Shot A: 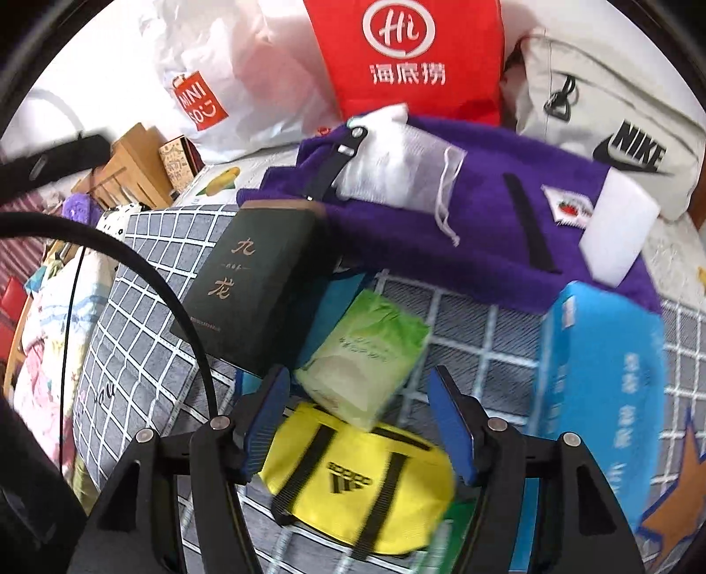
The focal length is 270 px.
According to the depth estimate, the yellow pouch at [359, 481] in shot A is twelve centimetres from the camera.
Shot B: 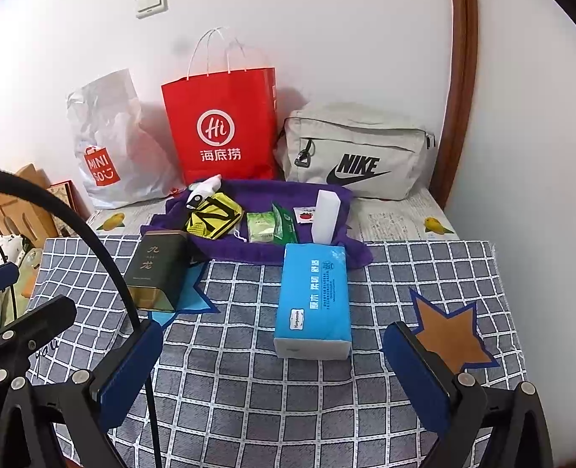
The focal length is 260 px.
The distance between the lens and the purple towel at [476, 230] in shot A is twenty-one centimetres.
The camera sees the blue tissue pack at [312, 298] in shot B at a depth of thirty centimetres.
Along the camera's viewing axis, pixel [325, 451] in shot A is fourteen centimetres out.
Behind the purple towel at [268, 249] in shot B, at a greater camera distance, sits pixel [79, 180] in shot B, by thirty-one centimetres.
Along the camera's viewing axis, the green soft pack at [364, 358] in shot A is fifteen centimetres out.
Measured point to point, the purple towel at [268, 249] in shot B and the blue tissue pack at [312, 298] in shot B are thirteen centimetres apart.
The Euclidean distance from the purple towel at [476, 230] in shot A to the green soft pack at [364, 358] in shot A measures fourteen centimetres.
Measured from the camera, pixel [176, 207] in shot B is forty-nine centimetres away.
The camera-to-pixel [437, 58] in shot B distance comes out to forty-nine centimetres.
